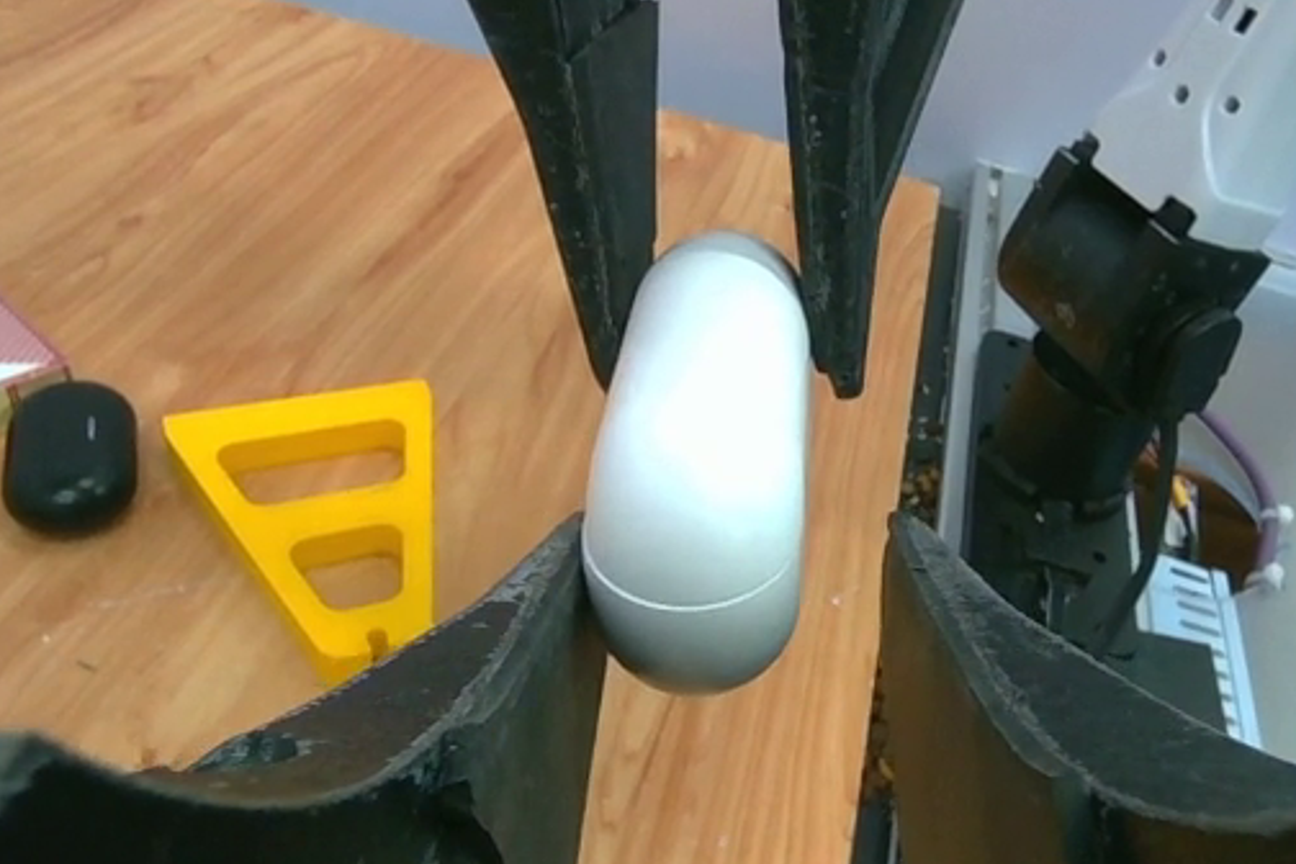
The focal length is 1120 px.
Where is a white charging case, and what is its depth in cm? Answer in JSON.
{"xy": [695, 482], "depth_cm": 11.3}
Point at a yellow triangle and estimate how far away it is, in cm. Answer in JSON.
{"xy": [302, 533], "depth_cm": 37.1}
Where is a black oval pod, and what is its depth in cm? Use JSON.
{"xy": [75, 425], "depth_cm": 37.5}
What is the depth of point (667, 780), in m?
0.349
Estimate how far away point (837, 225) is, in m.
0.139
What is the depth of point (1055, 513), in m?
0.470
